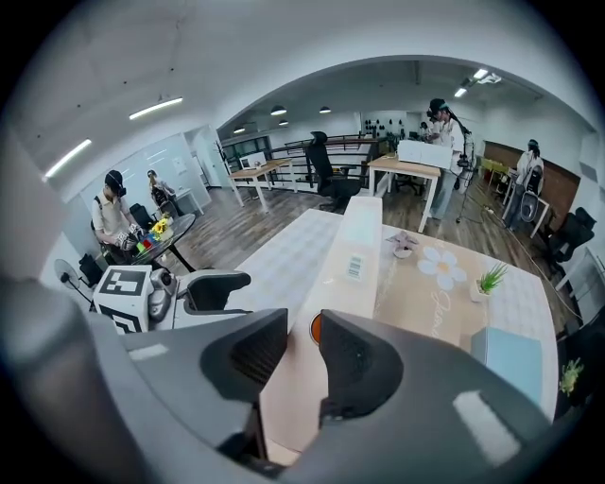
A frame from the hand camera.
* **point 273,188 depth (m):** 3.41
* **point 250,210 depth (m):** 2.76
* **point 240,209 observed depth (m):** 2.91
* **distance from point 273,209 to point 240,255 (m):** 1.15
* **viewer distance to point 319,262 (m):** 0.47
